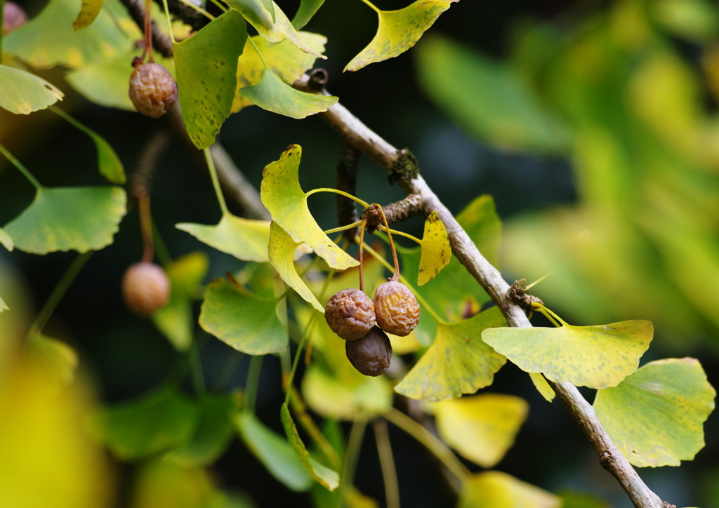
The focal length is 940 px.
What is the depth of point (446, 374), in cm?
42.3
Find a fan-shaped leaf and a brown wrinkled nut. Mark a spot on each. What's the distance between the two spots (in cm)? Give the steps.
Fan-shaped leaf: at (575, 351), depth ≈ 38.0 cm
Brown wrinkled nut: at (396, 308), depth ≈ 39.2 cm
Gap in the image plane ≈ 7.4 cm
Depth gap = 39.2 - 38.0 = 1.2 cm
Straight-line distance = sqrt(gap in the image plane^2 + depth gap^2) = sqrt(7.4^2 + 1.2^2) = 7.5 cm
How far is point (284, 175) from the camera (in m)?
0.382
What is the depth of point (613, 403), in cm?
40.7
